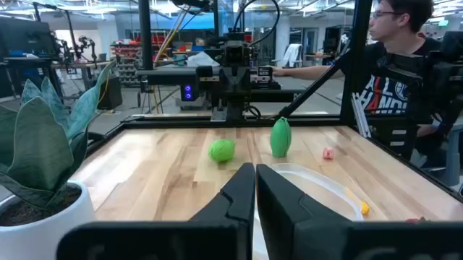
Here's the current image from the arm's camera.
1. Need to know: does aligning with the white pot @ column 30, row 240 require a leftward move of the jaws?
Yes
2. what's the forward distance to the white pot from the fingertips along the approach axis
10.1 centimeters
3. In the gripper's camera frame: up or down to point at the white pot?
Down
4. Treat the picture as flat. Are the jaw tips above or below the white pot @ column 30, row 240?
Above
